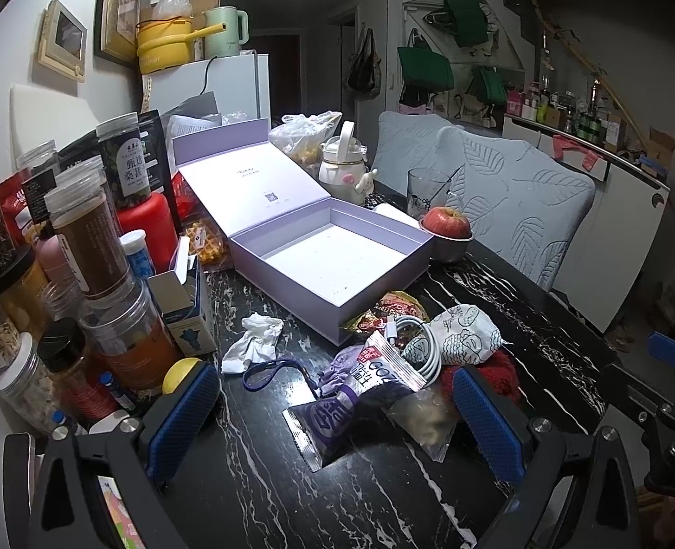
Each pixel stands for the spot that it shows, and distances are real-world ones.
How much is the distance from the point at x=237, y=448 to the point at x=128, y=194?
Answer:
31.0 centimeters.
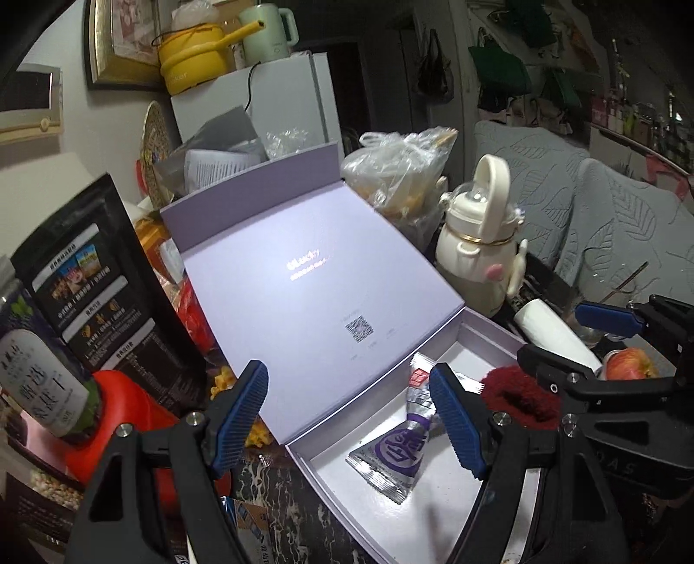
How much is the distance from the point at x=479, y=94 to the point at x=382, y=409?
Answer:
192.5 centimeters.
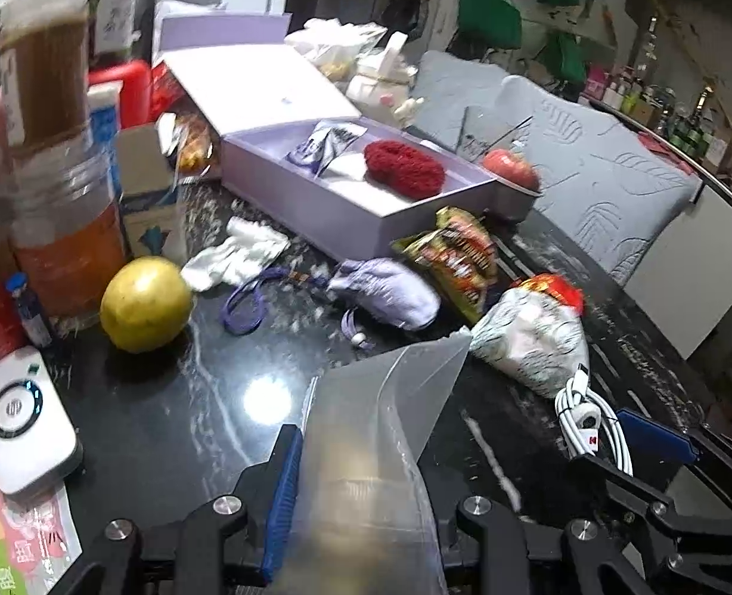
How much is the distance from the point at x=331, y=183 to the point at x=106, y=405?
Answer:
33.1 centimeters.
